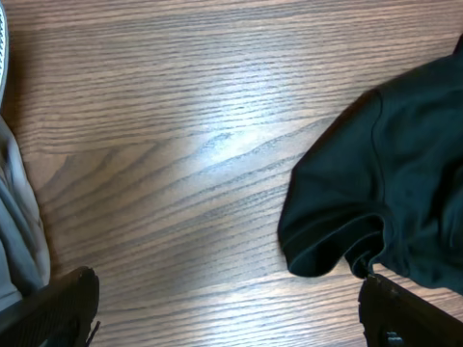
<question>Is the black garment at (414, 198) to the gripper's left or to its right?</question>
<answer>Right.</answer>
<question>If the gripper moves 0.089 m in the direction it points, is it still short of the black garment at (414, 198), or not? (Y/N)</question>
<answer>Y</answer>
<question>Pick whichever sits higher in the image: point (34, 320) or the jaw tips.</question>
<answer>The jaw tips.</answer>
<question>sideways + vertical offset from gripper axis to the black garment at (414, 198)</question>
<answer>0.156 m right and 0.063 m down.</answer>
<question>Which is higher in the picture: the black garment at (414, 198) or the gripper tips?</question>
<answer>The black garment at (414, 198).</answer>
